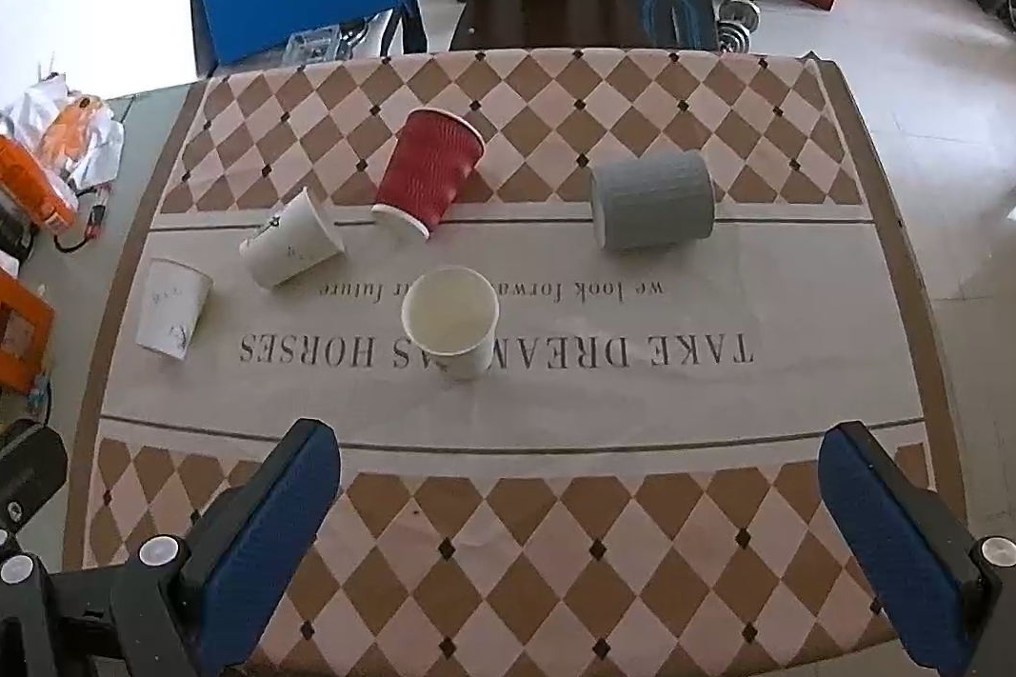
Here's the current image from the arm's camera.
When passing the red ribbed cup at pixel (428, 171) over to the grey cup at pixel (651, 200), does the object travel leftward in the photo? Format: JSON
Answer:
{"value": "no"}
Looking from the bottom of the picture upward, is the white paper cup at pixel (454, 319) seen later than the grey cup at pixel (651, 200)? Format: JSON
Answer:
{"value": "no"}
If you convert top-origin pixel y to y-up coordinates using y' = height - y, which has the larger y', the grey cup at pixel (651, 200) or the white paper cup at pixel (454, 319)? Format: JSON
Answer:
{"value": "the grey cup"}
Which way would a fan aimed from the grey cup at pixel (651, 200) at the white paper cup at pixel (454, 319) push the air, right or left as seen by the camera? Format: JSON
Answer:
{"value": "left"}
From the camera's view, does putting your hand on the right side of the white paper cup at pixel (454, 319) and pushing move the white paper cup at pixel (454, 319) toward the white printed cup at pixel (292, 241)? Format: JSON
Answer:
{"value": "yes"}
